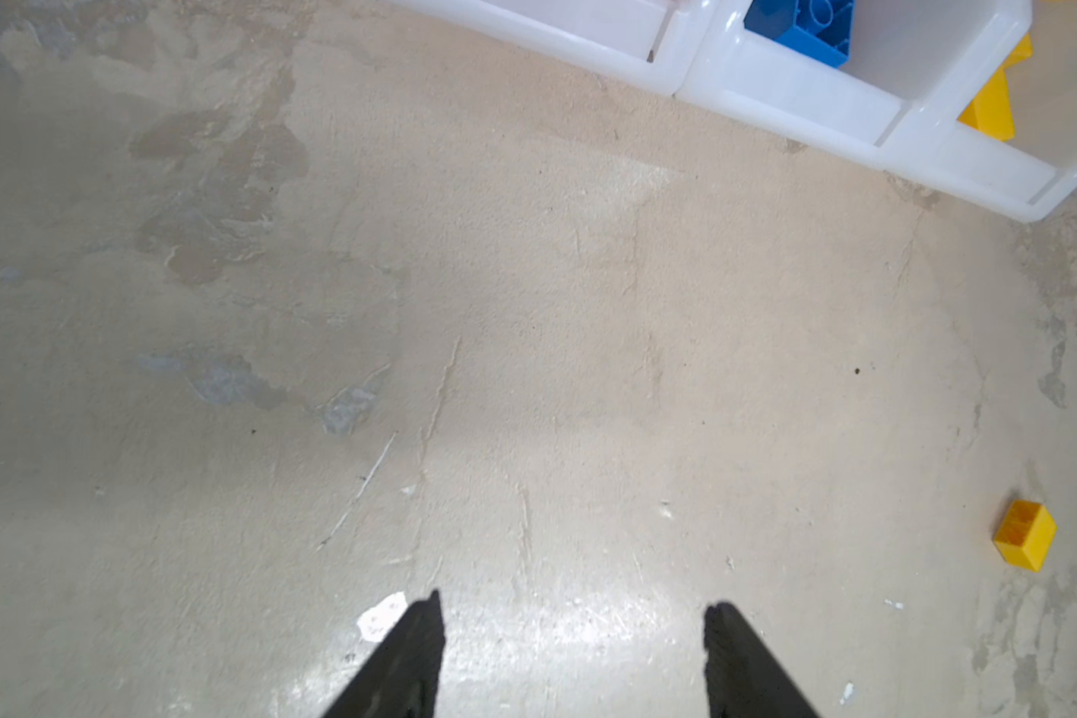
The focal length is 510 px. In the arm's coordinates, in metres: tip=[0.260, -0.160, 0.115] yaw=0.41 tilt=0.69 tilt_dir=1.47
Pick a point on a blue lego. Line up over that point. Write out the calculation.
Blue lego: at (801, 10)
Where the gripper would land: (468, 527)
Error right in the picture ≈ 0.125 m
Error up in the picture ≈ 0.194 m
Picture right, in the arm's axes = (cos(yaw), sin(yaw)) = (cos(0.41), sin(0.41)) = (0.917, 0.399)
Picture up, in the arm's axes = (-sin(yaw), cos(yaw)) = (-0.399, 0.917)
Move = error right × picture right + error up × picture up = 0.125 × (0.917, 0.399) + 0.194 × (-0.399, 0.917) = (0.037, 0.228) m
New position = tip + move = (0.260, -0.160) + (0.037, 0.228) = (0.297, 0.068) m
Length of the move = √(0.037² + 0.228²) = 0.231 m
Lined up already (within 0.02 m)? 0.231 ≥ 0.02, so no
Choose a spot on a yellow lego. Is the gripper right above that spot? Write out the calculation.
Yellow lego: at (1024, 536)
Where the gripper would land: (468, 527)
Error right in the picture ≈ 0.311 m
Error up in the picture ≈ -0.027 m
Picture right, in the arm's axes = (cos(yaw), sin(yaw)) = (cos(0.41), sin(0.41)) = (0.917, 0.399)
Picture up, in the arm's axes = (-sin(yaw), cos(yaw)) = (-0.399, 0.917)
Move = error right × picture right + error up × picture up = 0.311 × (0.917, 0.399) + (-0.027) × (-0.399, 0.917) = (0.296, 0.099) m
New position = tip + move = (0.260, -0.160) + (0.296, 0.099) = (0.556, -0.061) m
Length of the move = √(0.296² + 0.099²) = 0.312 m
Lined up (within 0.02 m)? 0.312 ≥ 0.02, so no
